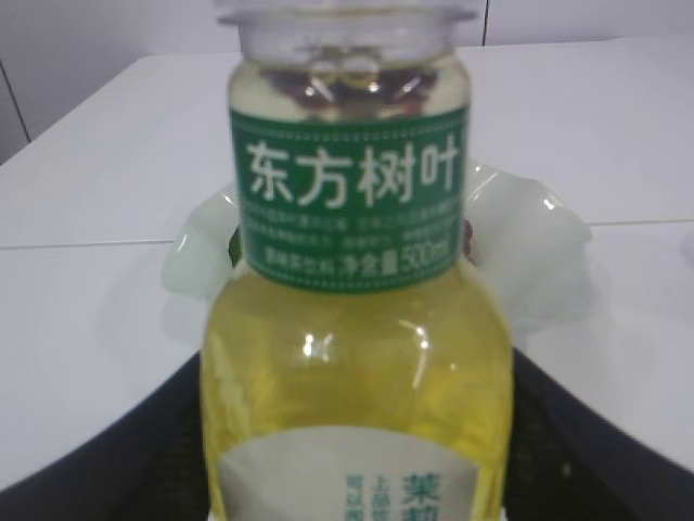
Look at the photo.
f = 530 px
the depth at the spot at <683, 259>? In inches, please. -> Close to 13.7 in.
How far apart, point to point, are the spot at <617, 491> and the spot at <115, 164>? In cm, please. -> My estimate is 52.6 cm.
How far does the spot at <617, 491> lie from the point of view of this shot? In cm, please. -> I'd say 6.7 cm.
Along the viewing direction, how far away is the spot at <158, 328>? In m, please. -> Roughly 0.309 m from the viewpoint.
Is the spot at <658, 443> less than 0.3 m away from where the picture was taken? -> Yes.
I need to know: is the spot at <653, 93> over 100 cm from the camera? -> No.
